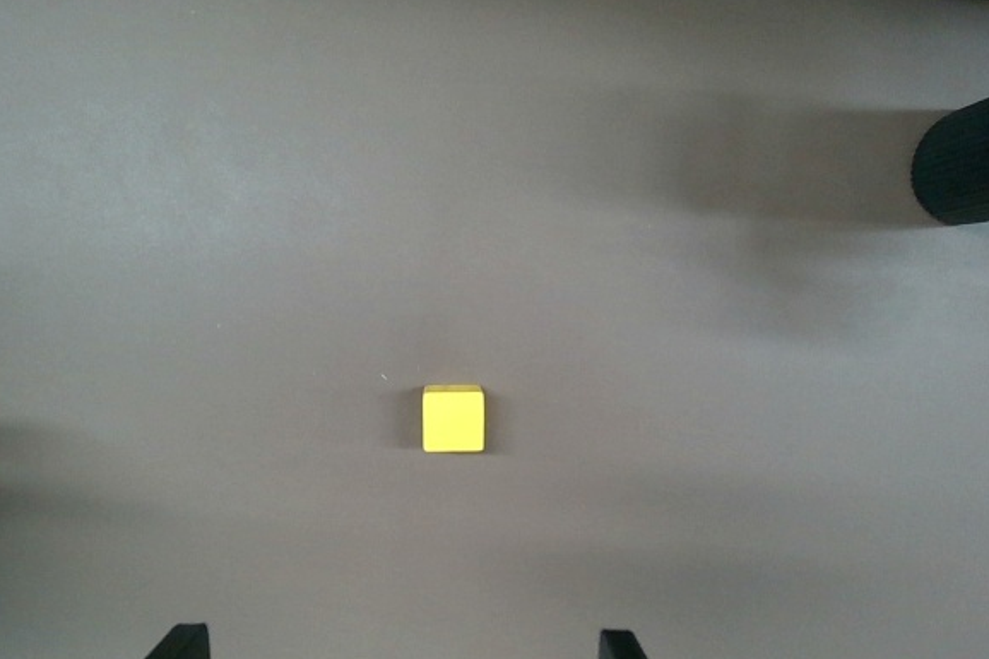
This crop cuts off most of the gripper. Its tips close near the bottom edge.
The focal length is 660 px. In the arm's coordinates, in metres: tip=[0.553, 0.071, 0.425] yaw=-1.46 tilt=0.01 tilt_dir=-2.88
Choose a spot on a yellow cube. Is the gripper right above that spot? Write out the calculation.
Yellow cube: pixel (452, 406)
Going straight down, the gripper lands at: (436, 420)
Error right in the image ≈ 0.013 m
Error up in the image ≈ 0.012 m
Image right, in the arm's axes = (cos(yaw), sin(yaw)) = (cos(-1.46), sin(-1.46)) = (0.111, -0.994)
Image up, in the arm's axes = (-sin(yaw), cos(yaw)) = (0.994, 0.111)
Move = error right · image right + error up · image up = 0.013 · (0.111, -0.994) + 0.012 · (0.994, 0.111) = (0.013, -0.012) m
Target = tip + move = (0.553, 0.071) + (0.013, -0.012) = (0.566, 0.059) m
Length of the move = √(0.013² + (-0.012)²) = 0.018 m
Lined up (within 0.02 m)? 0.018 < 0.02, so yes
